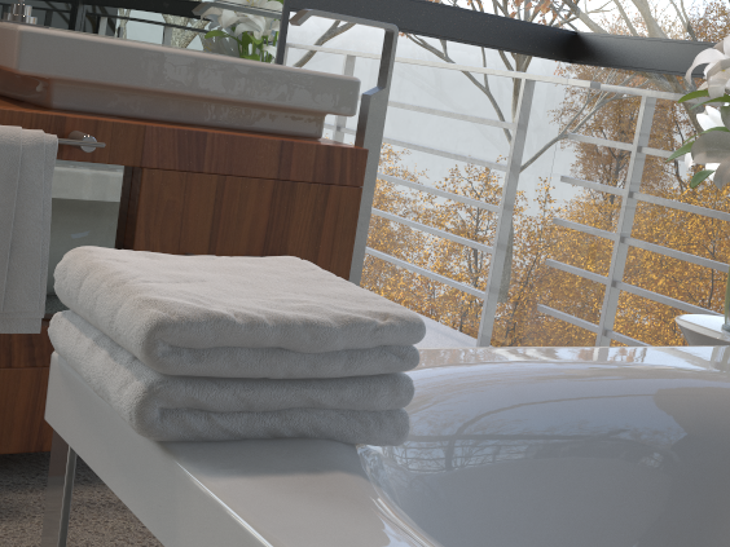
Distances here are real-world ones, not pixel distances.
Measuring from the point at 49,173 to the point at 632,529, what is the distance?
3.80 ft

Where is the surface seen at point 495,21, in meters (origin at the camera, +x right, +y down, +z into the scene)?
(0.36, -0.70, 3.19)

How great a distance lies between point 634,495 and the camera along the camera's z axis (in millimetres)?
1597

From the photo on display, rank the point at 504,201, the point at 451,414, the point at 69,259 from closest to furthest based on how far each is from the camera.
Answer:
the point at 69,259, the point at 451,414, the point at 504,201

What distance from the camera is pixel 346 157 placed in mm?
2458

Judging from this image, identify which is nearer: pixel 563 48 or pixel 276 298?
pixel 276 298

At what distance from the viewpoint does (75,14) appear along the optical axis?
2.55 metres

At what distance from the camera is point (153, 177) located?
2.23 metres

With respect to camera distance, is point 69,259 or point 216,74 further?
point 216,74

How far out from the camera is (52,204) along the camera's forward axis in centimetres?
219

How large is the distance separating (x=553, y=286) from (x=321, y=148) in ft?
180

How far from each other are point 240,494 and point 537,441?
2.07 ft

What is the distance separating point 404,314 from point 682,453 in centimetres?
65

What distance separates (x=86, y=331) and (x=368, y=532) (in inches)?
17.1

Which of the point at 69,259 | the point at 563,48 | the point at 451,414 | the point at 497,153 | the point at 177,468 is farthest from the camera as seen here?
the point at 497,153

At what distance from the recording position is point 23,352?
217 cm

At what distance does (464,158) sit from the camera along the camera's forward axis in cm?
857

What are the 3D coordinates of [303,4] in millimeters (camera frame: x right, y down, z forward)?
(-153, -672, 2863)

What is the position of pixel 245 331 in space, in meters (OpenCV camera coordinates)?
(-0.11, 0.05, 1.06)

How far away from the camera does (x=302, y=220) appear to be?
2.43 meters

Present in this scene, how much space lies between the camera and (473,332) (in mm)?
56144

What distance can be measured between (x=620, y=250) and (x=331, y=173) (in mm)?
5876
